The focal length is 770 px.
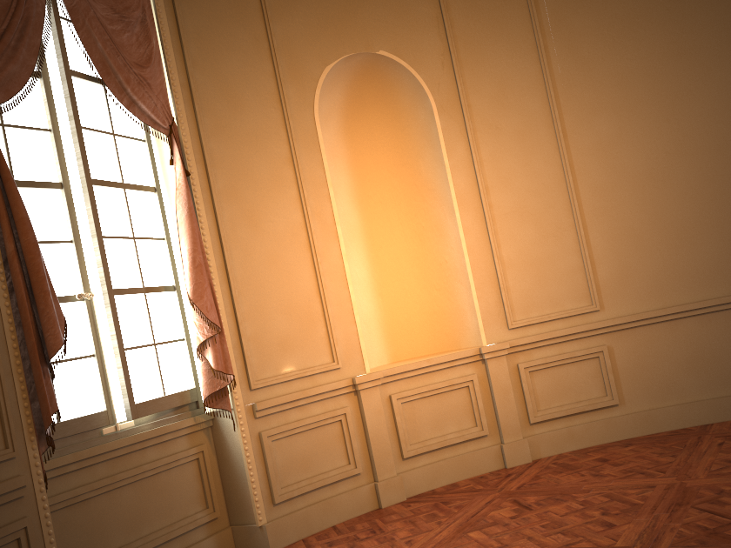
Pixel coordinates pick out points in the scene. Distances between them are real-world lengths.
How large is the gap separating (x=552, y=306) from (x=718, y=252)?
4.12 feet

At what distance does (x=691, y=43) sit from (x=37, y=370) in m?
4.86

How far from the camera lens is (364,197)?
5.95 metres

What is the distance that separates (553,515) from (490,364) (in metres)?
1.55

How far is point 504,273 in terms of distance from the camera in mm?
5681

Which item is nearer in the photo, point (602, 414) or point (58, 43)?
point (58, 43)

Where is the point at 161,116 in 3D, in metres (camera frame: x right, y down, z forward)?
(-1.21, -0.93, 4.63)

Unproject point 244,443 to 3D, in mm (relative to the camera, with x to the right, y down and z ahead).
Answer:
(-721, 1014, 4629)

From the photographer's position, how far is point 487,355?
18.2ft

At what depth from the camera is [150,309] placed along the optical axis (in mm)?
4536

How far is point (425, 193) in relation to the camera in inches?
232

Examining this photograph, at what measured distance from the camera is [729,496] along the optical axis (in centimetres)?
383

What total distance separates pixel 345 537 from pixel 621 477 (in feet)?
5.60

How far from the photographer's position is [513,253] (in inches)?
224

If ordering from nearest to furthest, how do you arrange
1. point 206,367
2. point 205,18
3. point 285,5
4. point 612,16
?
1. point 206,367
2. point 205,18
3. point 285,5
4. point 612,16

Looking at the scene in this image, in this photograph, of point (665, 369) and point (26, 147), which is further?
point (665, 369)

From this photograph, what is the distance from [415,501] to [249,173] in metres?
2.42

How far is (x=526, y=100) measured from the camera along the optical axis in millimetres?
5791

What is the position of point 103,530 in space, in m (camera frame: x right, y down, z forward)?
(-1.36, 1.33, 4.04)

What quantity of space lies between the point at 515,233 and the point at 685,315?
1.37m

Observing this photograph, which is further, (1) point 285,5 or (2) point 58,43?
(1) point 285,5

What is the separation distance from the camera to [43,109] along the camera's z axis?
4.28 metres

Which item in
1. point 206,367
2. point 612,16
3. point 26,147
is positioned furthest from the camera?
point 612,16
